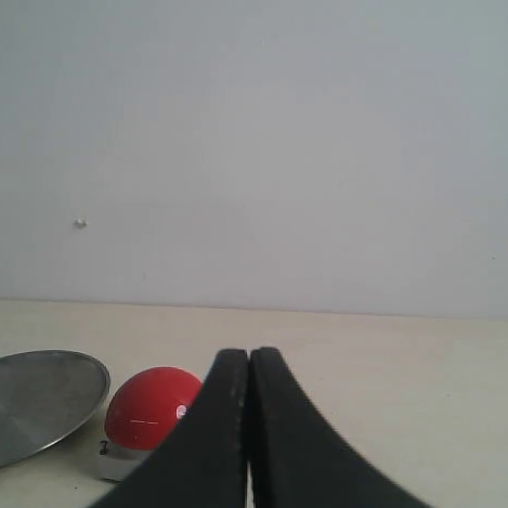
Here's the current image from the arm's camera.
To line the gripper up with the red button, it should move eight centimetres to the left and twenty-one centimetres down.
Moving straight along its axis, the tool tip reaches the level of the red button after twenty-seven centimetres.
